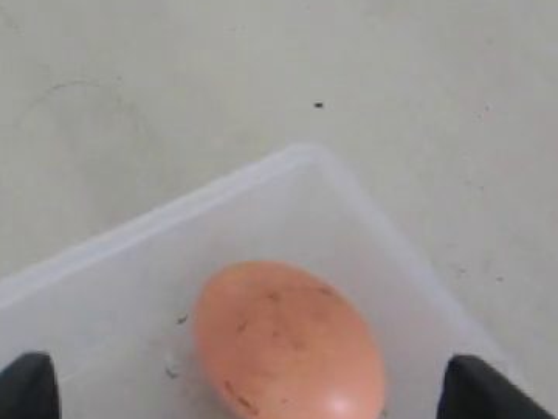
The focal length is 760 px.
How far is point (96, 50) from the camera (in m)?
0.287
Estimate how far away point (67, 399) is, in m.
0.216
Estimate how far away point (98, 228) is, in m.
0.246
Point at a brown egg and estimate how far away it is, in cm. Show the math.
Location: (289, 356)
Opposite edges: (233, 410), (345, 298)
Size in pixels = sqrt((345 - 233)^2 + (410 - 298)^2) = 158 px
Physical size ≈ 4.1 cm
Distance from the camera = focal length * physical size / size in pixels = 760 * 4.1 / 158 = 19.7 cm
